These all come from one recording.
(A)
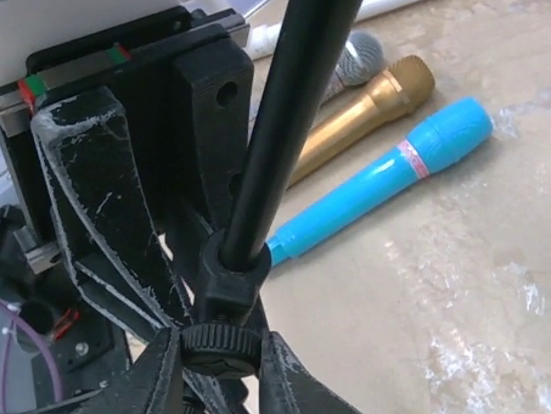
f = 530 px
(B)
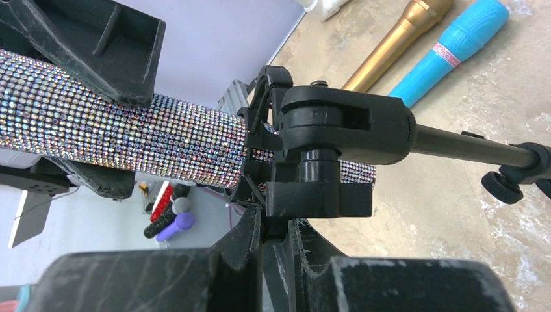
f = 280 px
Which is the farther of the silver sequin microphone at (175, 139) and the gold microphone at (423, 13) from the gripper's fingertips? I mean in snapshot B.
The gold microphone
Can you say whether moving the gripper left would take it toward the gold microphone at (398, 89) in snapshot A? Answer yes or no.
No
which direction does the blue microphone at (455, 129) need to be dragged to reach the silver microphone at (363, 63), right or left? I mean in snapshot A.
Left
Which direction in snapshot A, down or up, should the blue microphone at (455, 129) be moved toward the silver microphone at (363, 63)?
Up
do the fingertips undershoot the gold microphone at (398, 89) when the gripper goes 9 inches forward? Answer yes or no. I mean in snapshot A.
Yes
